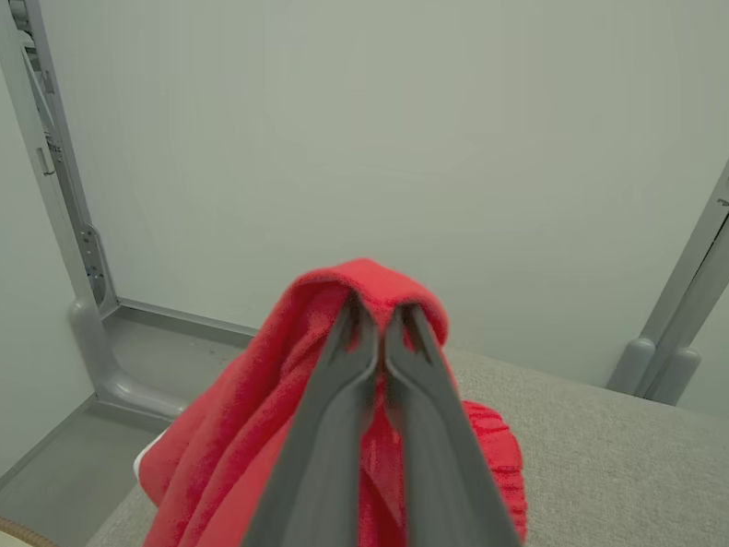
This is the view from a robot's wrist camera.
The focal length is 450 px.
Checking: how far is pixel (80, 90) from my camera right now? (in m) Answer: About 0.719 meters.
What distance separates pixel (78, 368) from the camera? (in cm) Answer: Roughly 69.1 centimeters from the viewpoint.
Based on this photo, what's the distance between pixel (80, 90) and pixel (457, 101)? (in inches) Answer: About 23.7 inches apart.
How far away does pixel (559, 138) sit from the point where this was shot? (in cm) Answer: That's 57.3 centimeters.
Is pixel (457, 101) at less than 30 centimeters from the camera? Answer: Nope.
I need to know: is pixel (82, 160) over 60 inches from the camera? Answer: Nope.
